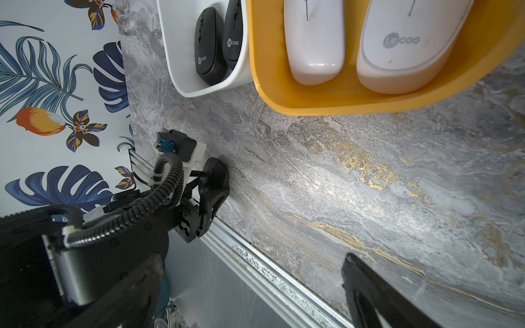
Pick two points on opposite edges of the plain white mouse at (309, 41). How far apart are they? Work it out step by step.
Real size: about 5.3 cm
Edge pixels: (286, 42), (344, 41)
Apparent size = sqrt((344 - 286)^2 + (42 - 41)^2) = 58 px
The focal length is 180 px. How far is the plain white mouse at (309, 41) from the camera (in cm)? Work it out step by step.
Depth = focal length * real size / apparent size = 180 * 5.3 / 58 = 16.4 cm
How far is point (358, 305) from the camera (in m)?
0.083
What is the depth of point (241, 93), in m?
0.276
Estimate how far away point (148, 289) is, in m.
0.083
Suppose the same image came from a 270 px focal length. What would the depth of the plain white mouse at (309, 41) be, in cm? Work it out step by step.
Depth = focal length * real size / apparent size = 270 * 5.3 / 58 = 24.7 cm
